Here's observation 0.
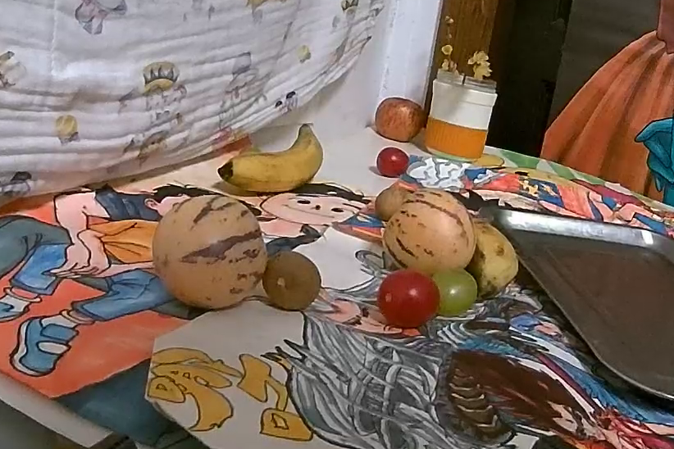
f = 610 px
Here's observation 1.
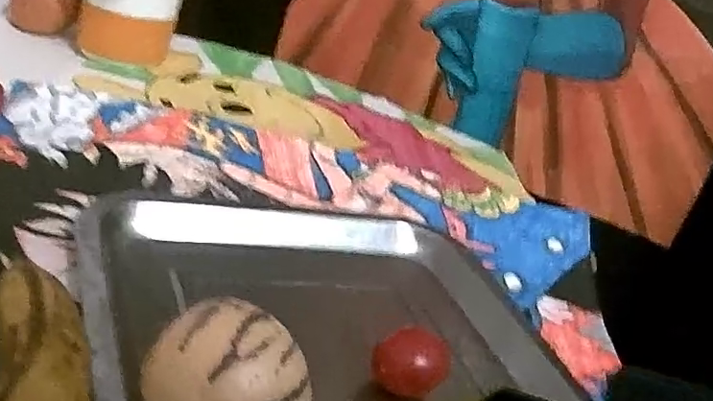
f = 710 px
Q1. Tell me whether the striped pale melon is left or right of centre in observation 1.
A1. Left

